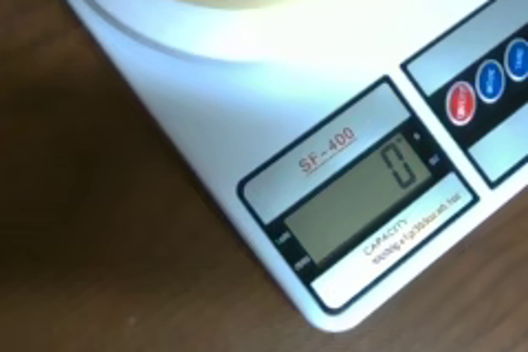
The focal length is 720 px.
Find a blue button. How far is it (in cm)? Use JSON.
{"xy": [518, 51], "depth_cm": 26.4}
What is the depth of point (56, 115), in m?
0.26
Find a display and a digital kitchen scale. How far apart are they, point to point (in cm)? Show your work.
Display: pixel (381, 181), depth ≈ 24.6 cm
Digital kitchen scale: pixel (366, 106), depth ≈ 24.8 cm
Gap in the image plane ≈ 2.6 cm
Depth gap = 24.8 − 24.6 = 0.2 cm
Total distance = √(gap in the image plane² + depth gap²) = √(2.6² + 0.2²) = 2.6 cm
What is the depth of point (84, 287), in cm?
24.5
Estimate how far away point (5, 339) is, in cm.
23.8
